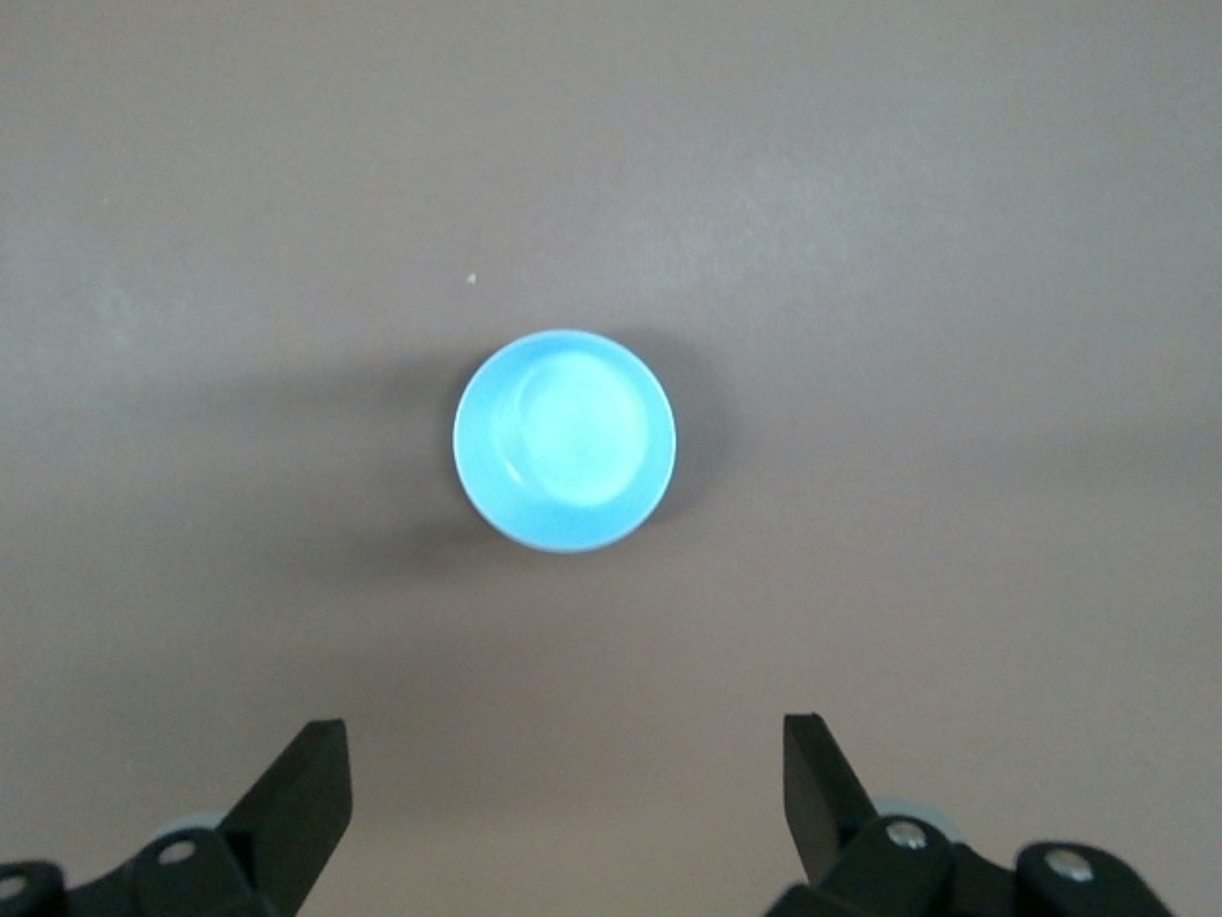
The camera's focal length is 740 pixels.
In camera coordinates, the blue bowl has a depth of 44.5 centimetres.
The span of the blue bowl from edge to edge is 12.4 centimetres.
